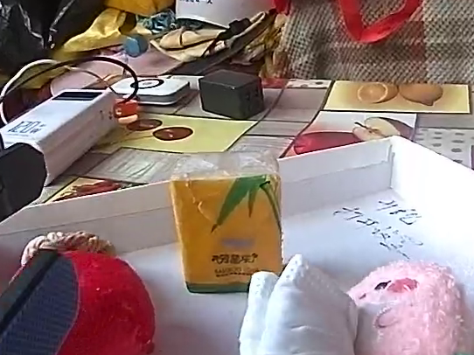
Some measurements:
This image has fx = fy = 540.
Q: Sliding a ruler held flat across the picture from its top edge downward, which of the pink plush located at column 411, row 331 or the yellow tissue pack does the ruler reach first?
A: the yellow tissue pack
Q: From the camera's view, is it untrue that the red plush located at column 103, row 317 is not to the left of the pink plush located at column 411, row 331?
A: yes
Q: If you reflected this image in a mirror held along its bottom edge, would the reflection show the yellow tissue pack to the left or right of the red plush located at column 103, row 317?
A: right
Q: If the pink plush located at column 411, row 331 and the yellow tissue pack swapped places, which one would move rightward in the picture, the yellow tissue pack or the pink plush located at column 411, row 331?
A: the yellow tissue pack
